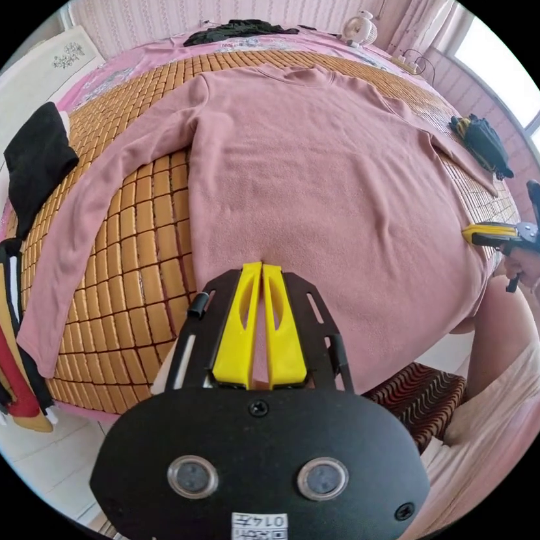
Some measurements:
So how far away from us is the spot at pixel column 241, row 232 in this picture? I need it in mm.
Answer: 207
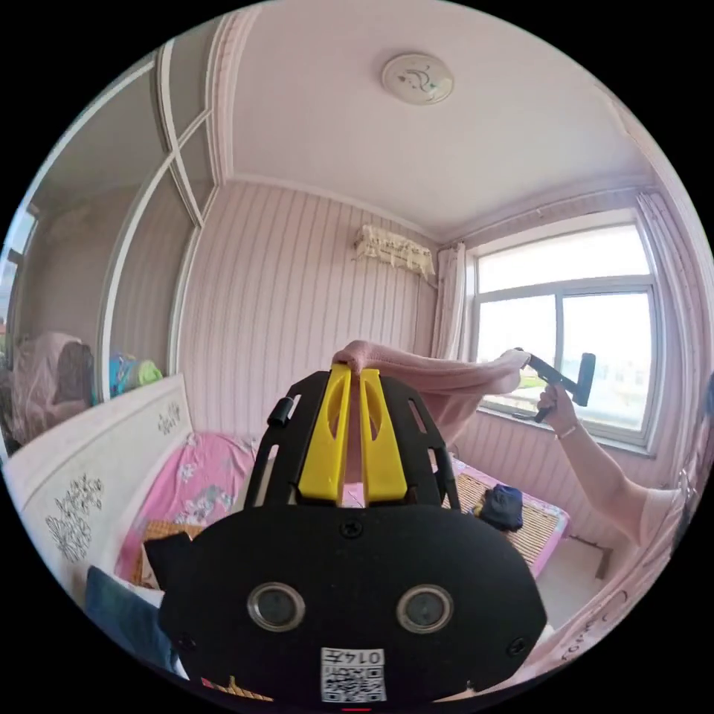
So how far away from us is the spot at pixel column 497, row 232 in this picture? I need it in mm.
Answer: 2197
